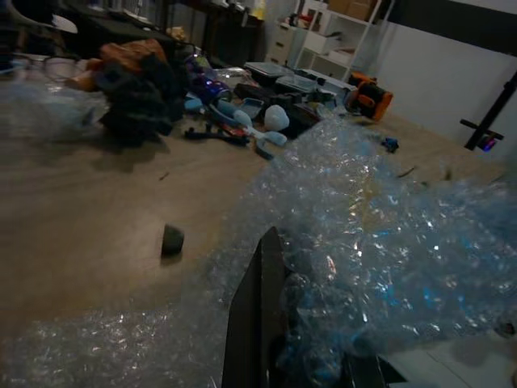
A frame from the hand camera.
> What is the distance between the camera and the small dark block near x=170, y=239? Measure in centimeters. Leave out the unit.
28.5
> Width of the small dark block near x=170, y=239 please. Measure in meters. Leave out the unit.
0.018
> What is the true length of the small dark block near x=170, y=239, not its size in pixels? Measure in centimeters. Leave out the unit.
2.5
